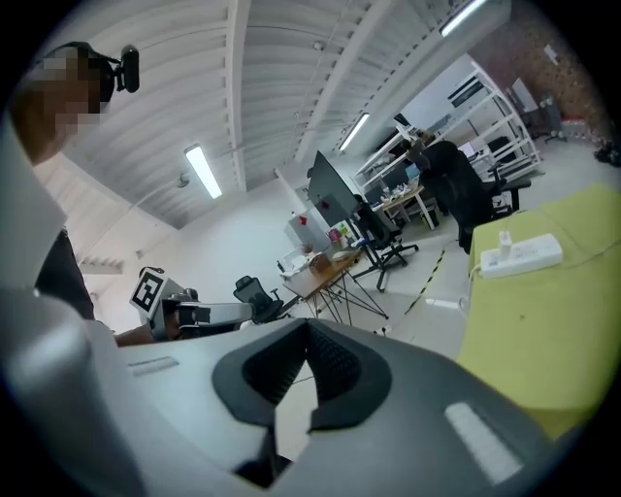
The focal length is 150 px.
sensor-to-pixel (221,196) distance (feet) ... 9
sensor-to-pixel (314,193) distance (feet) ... 7
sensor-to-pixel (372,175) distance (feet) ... 14
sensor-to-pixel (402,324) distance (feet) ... 3
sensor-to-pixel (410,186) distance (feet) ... 7
